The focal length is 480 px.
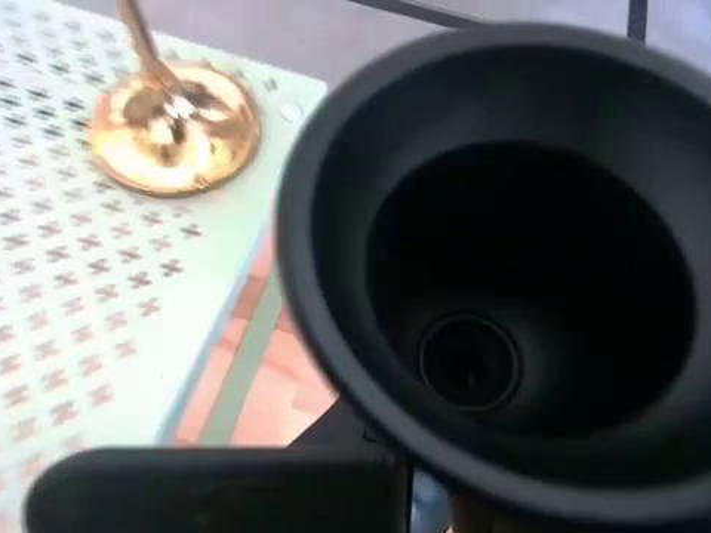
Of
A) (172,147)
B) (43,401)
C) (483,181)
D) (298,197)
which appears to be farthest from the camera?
(172,147)

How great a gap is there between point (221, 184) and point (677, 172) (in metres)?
0.159

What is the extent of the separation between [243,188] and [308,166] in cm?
14.4

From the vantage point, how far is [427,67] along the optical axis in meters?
0.062

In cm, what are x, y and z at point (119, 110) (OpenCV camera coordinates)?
(-9.1, -6.1, 19.1)

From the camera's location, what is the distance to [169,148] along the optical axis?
7.22 inches

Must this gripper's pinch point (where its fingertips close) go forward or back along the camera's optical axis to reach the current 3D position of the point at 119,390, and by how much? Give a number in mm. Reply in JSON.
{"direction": "forward", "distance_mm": 48}

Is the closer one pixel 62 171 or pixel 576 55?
pixel 576 55

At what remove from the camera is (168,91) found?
0.189 metres

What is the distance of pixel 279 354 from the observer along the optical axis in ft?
0.977

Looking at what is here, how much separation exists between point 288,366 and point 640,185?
249 mm

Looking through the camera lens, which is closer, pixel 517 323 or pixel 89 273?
pixel 517 323

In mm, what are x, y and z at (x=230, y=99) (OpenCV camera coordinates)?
(-50, -67, 196)

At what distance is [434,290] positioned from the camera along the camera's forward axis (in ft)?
0.361

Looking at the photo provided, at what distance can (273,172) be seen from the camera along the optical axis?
19.8 cm

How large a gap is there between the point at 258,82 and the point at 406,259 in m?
0.155

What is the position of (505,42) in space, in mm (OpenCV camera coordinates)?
(19, -29, 62)

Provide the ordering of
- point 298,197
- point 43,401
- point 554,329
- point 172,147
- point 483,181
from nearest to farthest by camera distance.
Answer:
point 298,197
point 483,181
point 554,329
point 43,401
point 172,147

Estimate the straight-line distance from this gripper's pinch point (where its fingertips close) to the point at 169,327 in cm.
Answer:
9.8

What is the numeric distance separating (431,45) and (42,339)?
15.9 cm

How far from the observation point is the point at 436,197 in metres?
0.084

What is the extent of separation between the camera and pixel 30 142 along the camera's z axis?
195mm

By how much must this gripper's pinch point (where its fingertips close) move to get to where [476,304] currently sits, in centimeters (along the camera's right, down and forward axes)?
(1.4, -1.0, 0.6)

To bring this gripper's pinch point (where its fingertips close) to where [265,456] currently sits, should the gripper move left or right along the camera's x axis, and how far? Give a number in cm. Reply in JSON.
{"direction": "left", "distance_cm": 2.2}

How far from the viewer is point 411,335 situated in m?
0.108

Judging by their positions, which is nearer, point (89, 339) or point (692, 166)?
point (692, 166)

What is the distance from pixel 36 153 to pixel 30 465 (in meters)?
0.118
